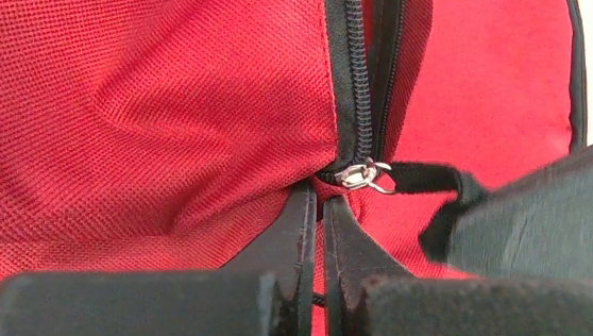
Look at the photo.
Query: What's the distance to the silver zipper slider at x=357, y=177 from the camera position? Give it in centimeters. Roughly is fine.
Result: Around 14 cm.
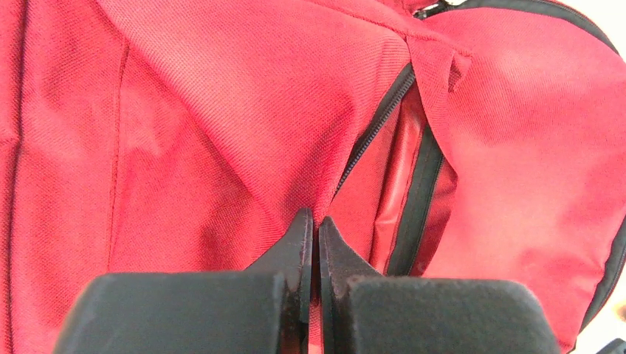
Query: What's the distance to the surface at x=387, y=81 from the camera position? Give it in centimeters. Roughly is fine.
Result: Around 17 cm.
